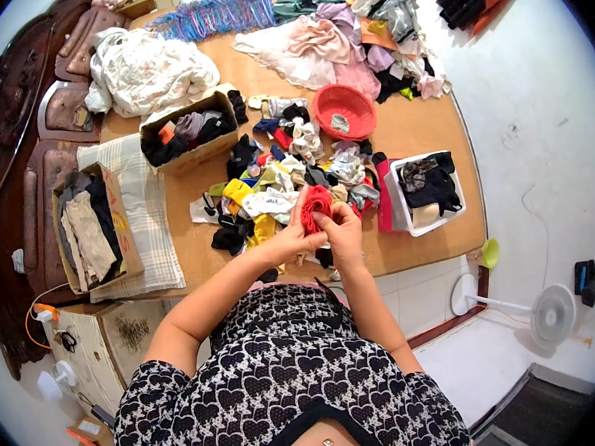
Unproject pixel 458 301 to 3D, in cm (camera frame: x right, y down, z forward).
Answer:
(141.8, 68.0, 155.2)

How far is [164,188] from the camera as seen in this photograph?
0.811 meters

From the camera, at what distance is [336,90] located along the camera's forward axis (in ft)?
2.844

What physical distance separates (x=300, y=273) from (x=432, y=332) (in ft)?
4.690

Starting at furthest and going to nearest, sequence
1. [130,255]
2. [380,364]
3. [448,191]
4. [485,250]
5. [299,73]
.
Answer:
[485,250] → [299,73] → [448,191] → [130,255] → [380,364]

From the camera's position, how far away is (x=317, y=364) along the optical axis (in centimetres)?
21.0

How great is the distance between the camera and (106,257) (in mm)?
510

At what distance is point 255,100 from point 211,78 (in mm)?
241

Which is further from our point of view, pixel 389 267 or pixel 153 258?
pixel 389 267

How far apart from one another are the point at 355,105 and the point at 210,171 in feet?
2.260

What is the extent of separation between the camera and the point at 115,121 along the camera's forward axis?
75.7 cm

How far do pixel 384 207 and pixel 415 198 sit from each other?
7.52 inches

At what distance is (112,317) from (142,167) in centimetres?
61.9

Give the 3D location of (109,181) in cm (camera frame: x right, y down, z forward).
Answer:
(-64.7, -14.2, 58.6)

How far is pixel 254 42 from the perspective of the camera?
0.881 meters

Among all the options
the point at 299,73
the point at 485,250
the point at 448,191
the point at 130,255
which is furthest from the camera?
the point at 485,250

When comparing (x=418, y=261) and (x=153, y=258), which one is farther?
(x=418, y=261)

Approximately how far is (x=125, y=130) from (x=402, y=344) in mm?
1280

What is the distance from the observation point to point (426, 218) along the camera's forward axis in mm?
773

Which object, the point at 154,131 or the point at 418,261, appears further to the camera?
the point at 418,261

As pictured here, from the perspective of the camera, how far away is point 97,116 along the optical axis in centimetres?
72.0

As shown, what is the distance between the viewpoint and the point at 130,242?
0.646 meters

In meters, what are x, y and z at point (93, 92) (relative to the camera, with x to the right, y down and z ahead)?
(-0.981, -0.638, 0.630)
